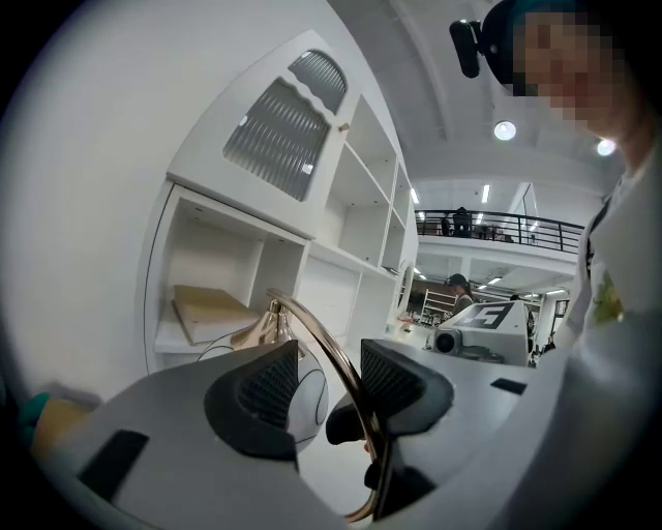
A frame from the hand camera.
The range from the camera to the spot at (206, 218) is 12 inches.
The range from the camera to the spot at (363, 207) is 30 inches.
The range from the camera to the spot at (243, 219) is 10 inches.
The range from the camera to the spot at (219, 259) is 16 inches.
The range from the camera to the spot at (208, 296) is 13 inches.
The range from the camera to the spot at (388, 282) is 37 inches.
